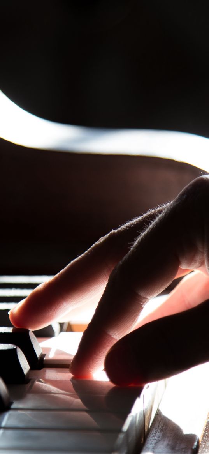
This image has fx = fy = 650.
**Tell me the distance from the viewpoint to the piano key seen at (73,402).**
28.0 cm

